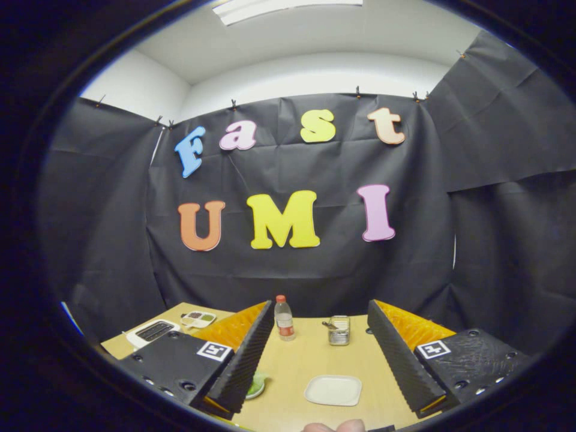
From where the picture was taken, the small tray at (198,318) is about 725 mm away.
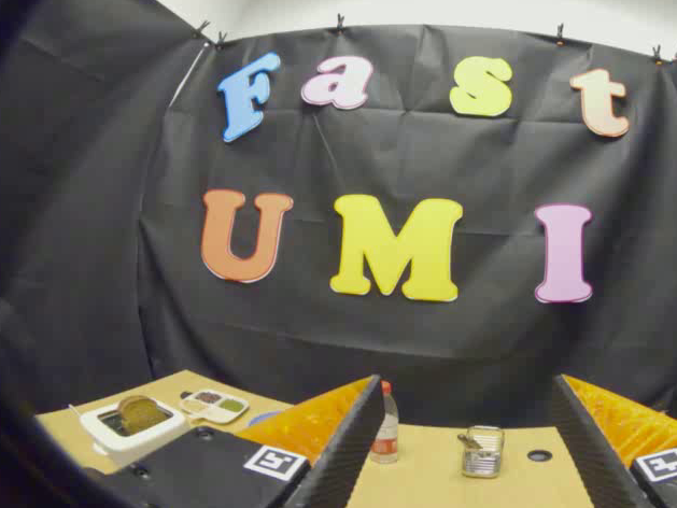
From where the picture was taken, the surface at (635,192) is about 677 mm away.
